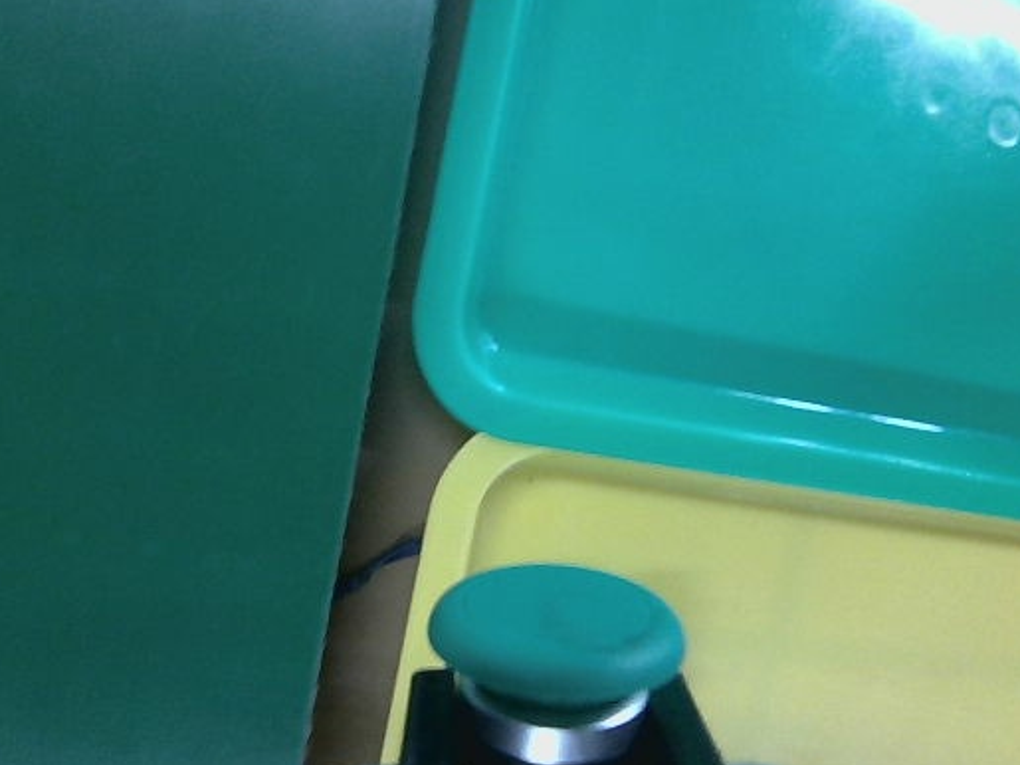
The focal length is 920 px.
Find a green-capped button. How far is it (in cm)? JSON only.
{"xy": [551, 635], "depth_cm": 14.1}
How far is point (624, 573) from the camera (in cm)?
30.4
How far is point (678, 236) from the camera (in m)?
0.293
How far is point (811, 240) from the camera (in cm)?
30.3
